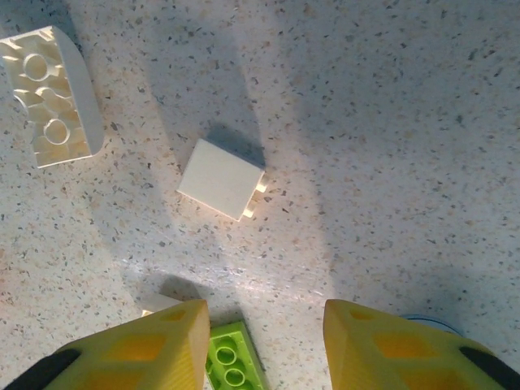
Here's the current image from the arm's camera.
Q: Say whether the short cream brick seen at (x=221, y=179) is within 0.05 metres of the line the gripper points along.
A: yes
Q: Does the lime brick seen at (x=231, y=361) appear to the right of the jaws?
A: no
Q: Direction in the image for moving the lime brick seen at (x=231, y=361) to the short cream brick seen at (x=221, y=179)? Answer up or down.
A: up
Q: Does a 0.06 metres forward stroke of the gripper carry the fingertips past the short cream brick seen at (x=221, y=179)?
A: no
